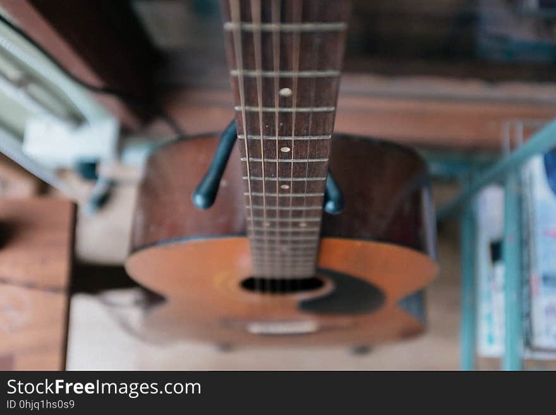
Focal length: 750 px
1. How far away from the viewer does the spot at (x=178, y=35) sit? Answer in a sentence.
I'd say 1.009 meters.
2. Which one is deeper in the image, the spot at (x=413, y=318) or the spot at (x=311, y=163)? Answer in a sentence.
My answer is the spot at (x=413, y=318).
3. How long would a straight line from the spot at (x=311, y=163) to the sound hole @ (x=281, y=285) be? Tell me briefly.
About 0.259 meters, straight-line.
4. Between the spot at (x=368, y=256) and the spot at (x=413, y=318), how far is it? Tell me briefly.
About 0.181 meters apart.
